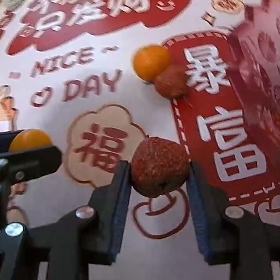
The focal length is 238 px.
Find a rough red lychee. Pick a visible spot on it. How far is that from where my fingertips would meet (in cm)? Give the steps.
Where the fingertips would meet: at (160, 170), depth ≈ 12.9 cm
Rough red lychee: at (160, 167), depth ≈ 11.1 cm
Ahead = object depth − fingertip depth = 11.1 − 12.9 = -1.8 cm
Right of the fingertips ≈ 0.0 cm
Down from the fingertips ≈ -0.7 cm
Distance = √(ahead² + right² + down²) = √((-1.8)² + 0.0² + (-0.7)²) = 1.9 cm
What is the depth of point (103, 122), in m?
0.225
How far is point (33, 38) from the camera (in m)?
0.346
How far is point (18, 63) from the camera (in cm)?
31.1
